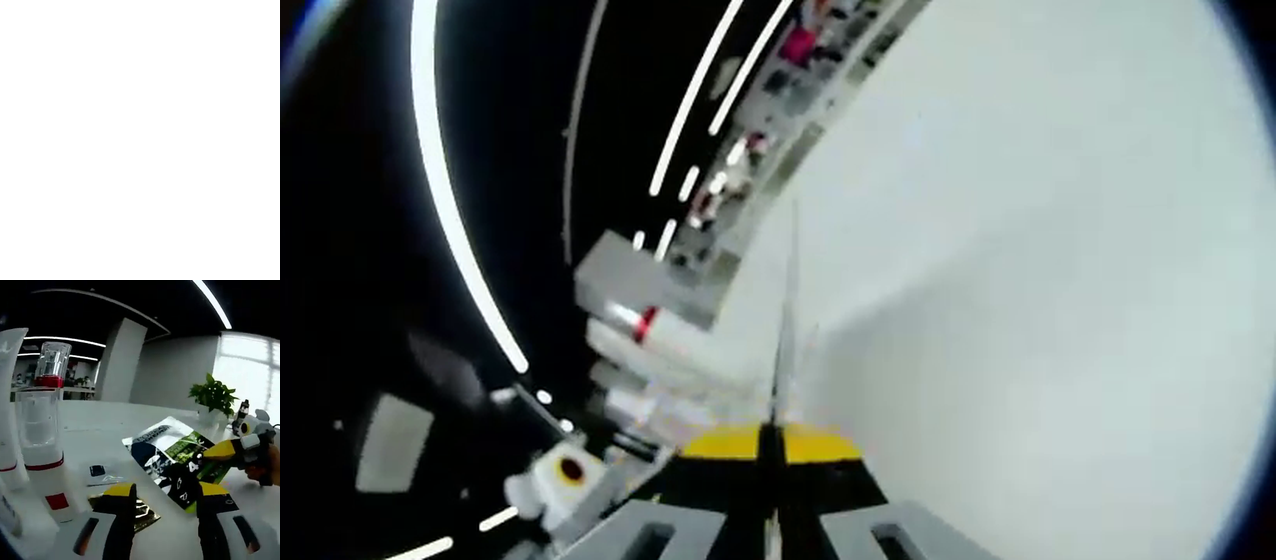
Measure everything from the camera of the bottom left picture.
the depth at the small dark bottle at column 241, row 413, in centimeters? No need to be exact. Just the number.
58

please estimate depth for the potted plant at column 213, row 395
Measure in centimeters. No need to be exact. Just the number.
73

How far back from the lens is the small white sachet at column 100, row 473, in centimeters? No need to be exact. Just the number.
17

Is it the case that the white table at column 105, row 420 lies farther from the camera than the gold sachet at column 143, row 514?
yes

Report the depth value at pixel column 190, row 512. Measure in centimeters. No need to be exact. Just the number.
11

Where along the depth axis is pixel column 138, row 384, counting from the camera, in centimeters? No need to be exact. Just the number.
378

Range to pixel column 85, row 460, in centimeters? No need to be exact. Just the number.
19

